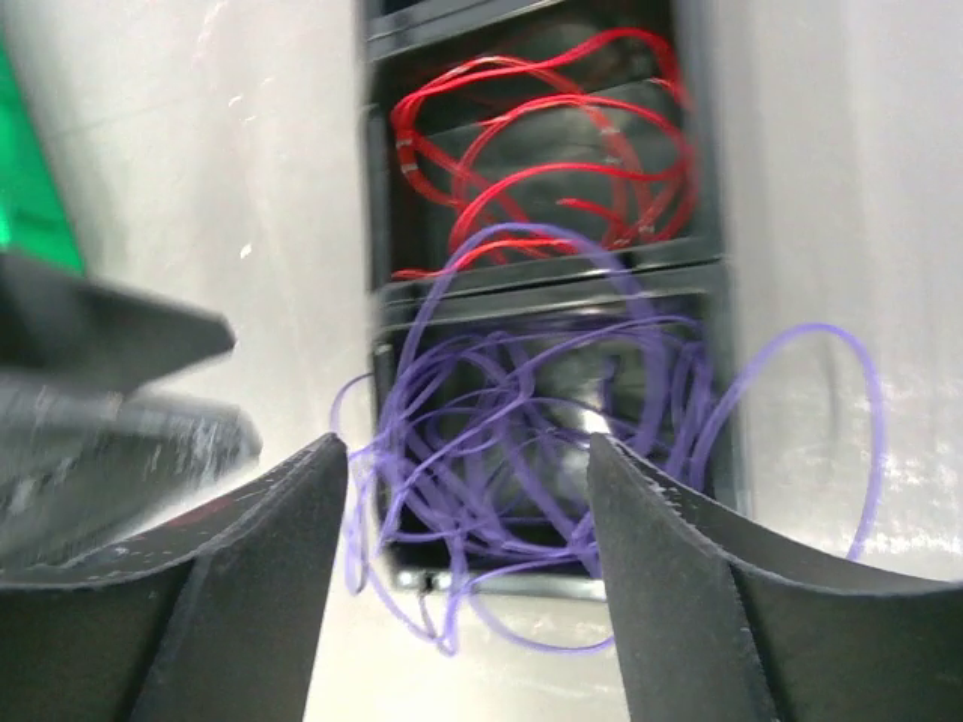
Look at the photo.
Counting only the direction the gripper points, the black three-compartment box at 416,38 is ahead of the jaw tips by 193 millimetres.
Relative to the end effector, the black three-compartment box at 416,38 falls on the left.
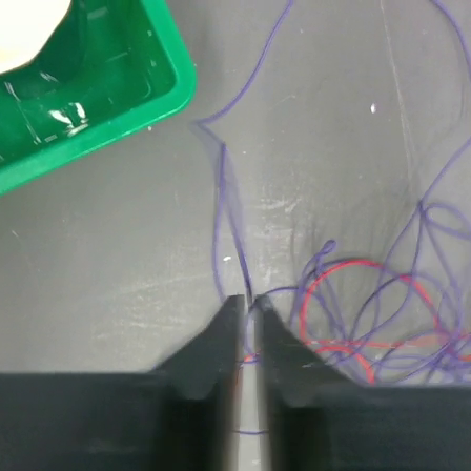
Counting only the direction the gripper points, the green tray at 111,73 is ahead of the jaw tips by 172 millimetres.
Relative to the end effector, the green tray at 111,73 falls on the left.
